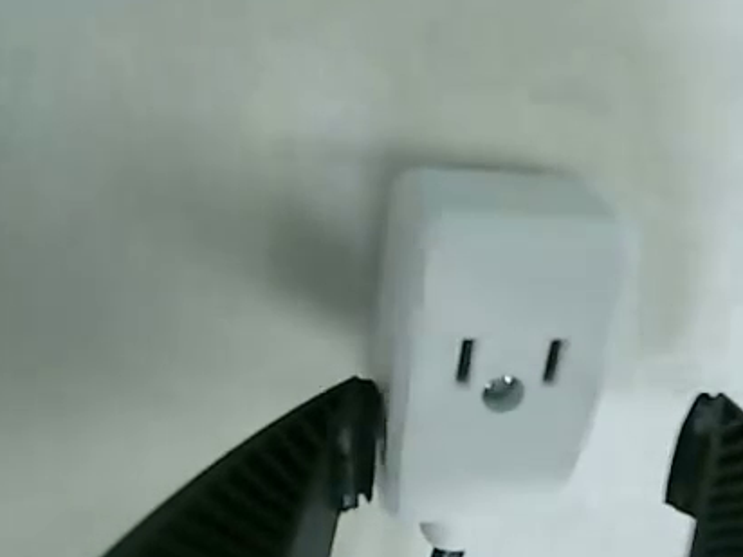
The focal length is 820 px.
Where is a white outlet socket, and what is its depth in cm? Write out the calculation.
Position in the image: (500, 343)
Edge pixels: (489, 513), (509, 171)
Apparent size = √((509 − 489)² + (513 − 171)²) = 343 px
Physical size ≈ 5.2 cm
Distance from the camera = focal length × physical size ÷ apparent size = 820 × 5.2 ÷ 343 = 12.4 cm
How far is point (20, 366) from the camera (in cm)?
14.3
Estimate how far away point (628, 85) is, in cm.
11.4
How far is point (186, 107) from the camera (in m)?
0.119
